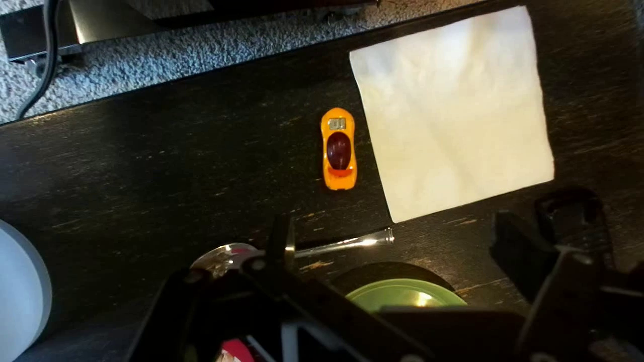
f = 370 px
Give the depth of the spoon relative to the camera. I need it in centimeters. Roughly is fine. About 36 centimetres
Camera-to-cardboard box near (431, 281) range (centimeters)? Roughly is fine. Not in this picture
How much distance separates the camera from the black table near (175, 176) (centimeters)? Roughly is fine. About 35 centimetres
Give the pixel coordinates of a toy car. (338, 178)
